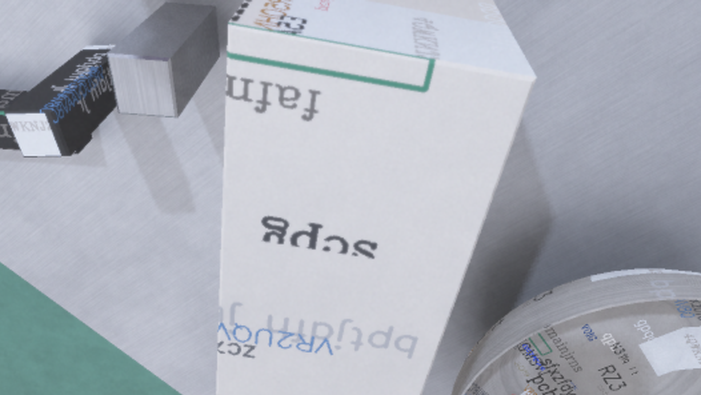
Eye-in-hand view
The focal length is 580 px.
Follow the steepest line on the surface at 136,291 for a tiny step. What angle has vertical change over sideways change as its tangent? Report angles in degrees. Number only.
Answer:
0
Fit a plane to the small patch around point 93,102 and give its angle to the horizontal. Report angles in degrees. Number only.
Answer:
90
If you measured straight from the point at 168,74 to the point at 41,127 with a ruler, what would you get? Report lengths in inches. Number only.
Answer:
1.7
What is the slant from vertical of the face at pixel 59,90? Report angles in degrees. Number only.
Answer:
0
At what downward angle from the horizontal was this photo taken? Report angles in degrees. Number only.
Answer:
58
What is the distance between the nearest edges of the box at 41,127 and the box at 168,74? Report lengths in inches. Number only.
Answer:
0.7
